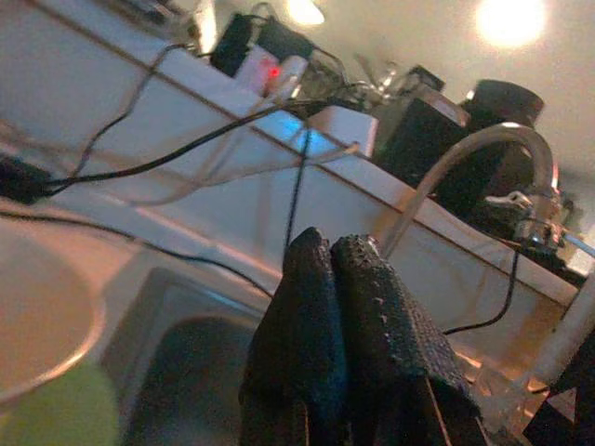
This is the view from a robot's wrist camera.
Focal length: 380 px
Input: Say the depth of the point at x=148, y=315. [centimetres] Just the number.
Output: 35.4
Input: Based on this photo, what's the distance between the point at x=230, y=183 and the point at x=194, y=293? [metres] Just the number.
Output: 0.149
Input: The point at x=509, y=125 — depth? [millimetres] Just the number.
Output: 426
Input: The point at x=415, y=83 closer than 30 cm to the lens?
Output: no
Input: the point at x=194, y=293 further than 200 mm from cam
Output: yes
